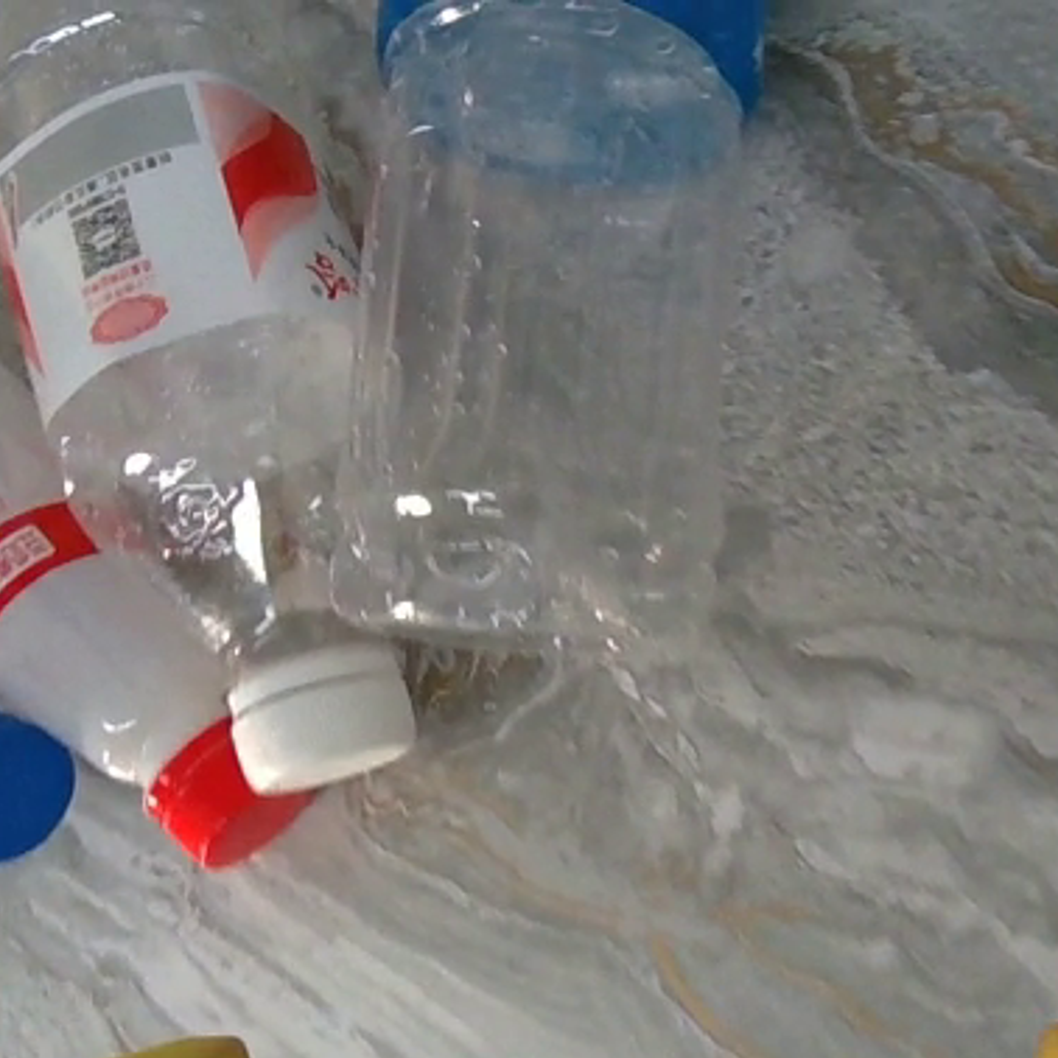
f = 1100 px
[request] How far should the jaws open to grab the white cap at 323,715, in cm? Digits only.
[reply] 3.1
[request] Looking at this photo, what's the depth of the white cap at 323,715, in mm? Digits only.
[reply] 192
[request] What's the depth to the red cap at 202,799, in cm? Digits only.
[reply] 20.9
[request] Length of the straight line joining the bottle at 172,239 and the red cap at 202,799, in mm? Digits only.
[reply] 101
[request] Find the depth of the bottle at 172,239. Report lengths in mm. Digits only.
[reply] 183
